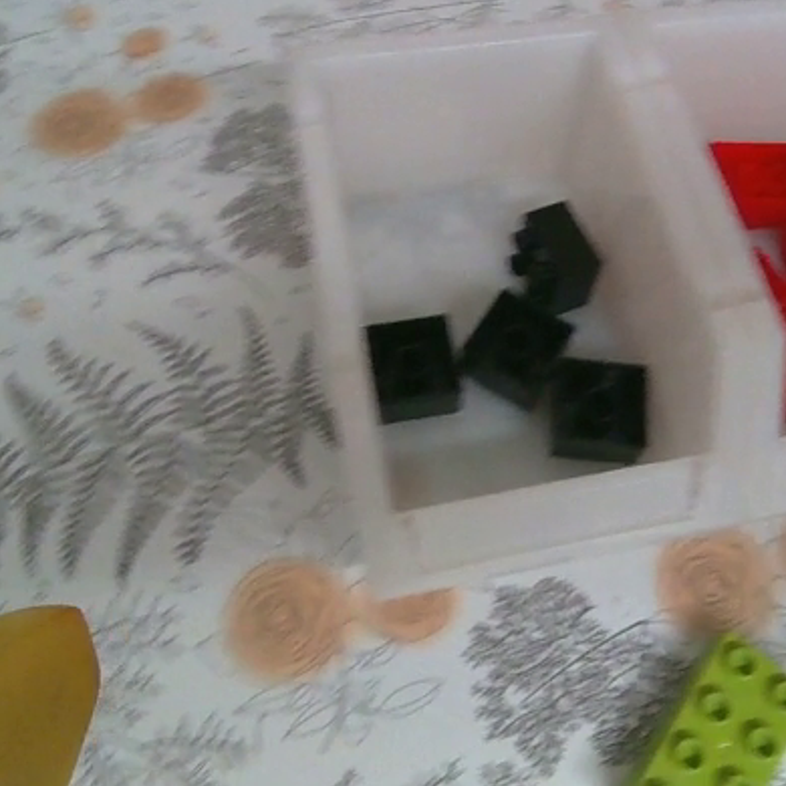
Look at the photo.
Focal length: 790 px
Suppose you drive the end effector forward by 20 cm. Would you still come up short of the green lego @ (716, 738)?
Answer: Nope
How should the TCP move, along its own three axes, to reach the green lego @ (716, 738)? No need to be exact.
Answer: In the end effector's own frame, reaching the green lego @ (716, 738) takes a move of 7 cm to the right, 13 cm down and 9 cm forward.
